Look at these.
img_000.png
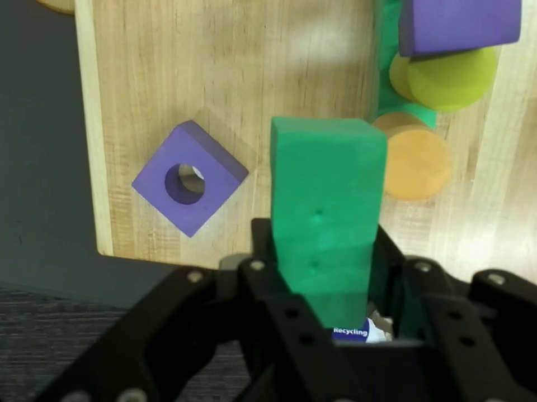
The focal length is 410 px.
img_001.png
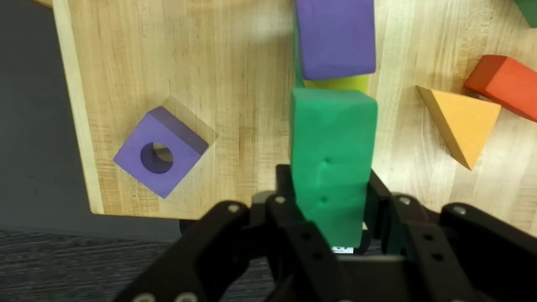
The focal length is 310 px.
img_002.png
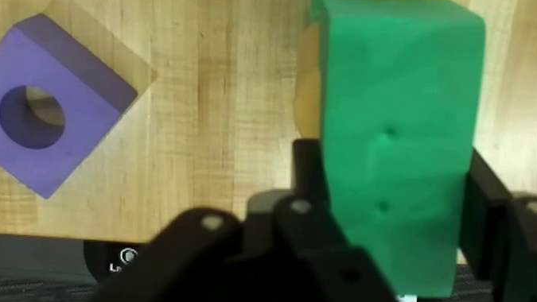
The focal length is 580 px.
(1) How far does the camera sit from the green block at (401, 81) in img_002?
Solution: 14.0 centimeters
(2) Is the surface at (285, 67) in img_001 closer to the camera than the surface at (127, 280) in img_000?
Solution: yes
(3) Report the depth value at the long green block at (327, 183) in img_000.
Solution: 14.4 centimeters
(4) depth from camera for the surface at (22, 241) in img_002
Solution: 161.5 centimeters
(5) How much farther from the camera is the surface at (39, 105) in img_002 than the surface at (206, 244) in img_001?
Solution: 27.3 centimeters
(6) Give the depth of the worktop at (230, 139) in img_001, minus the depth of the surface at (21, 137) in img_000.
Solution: -117.7 centimeters
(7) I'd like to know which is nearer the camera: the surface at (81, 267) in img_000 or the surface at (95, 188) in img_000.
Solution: the surface at (95, 188) in img_000
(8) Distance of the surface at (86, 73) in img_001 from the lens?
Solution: 36.3 centimeters
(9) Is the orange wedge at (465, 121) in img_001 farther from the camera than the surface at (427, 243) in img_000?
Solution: no
